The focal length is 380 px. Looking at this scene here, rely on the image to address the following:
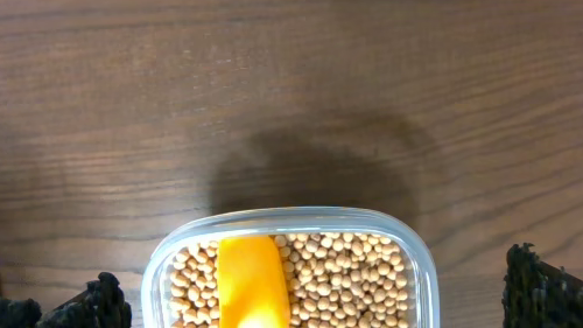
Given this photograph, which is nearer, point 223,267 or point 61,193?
point 223,267

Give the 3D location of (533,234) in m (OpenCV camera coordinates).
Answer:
(0.171, 0.049, 0.261)

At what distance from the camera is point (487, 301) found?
0.887ft

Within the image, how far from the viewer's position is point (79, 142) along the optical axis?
0.273m

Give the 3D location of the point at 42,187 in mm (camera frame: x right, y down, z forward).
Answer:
(-182, 17, 280)

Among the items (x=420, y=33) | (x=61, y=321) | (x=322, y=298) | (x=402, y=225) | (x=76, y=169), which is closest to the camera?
(x=61, y=321)

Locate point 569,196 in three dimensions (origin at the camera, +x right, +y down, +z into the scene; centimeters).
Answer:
(19.4, 2.3, 25.6)

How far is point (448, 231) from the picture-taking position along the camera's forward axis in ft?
0.869

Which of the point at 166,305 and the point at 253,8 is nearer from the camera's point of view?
the point at 166,305

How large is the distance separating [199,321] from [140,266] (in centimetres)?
8.9

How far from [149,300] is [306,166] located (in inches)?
5.01

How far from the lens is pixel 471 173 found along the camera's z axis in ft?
0.847

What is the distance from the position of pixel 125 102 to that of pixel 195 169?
0.068 meters

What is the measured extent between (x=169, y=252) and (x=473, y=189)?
202 mm

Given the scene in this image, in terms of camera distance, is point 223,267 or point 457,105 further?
point 457,105

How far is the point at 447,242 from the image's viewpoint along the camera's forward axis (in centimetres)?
26.6

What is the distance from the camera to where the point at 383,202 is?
26.5 centimetres

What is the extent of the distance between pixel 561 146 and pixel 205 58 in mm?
250

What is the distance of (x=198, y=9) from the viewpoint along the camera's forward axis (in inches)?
10.04

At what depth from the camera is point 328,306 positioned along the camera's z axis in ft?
0.728

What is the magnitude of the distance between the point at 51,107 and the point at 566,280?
0.306 m

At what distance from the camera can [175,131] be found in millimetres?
268

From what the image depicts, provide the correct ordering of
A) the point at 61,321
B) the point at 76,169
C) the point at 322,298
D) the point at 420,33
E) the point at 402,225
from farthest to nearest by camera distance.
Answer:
the point at 76,169
the point at 420,33
the point at 322,298
the point at 402,225
the point at 61,321
